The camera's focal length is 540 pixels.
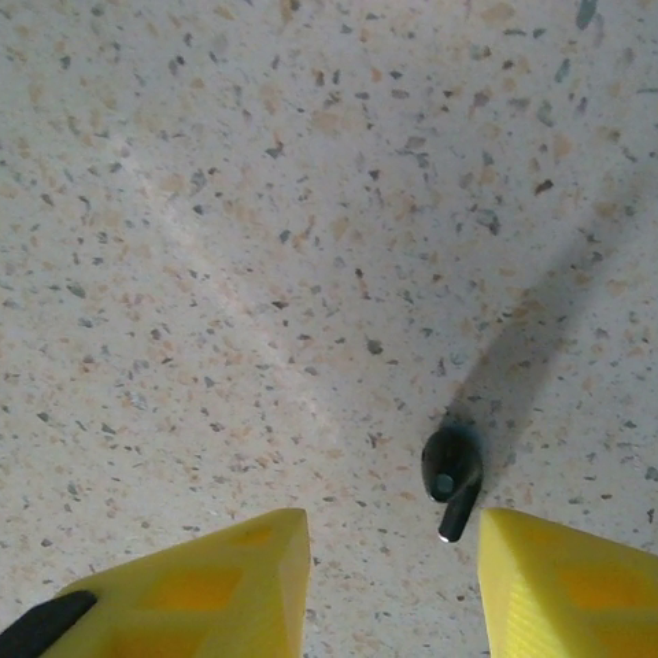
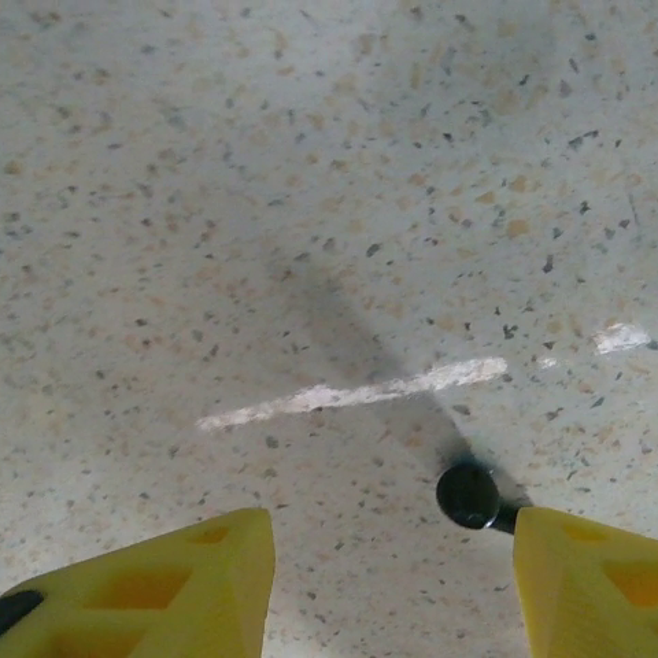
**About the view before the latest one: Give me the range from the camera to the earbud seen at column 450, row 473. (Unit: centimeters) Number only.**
11

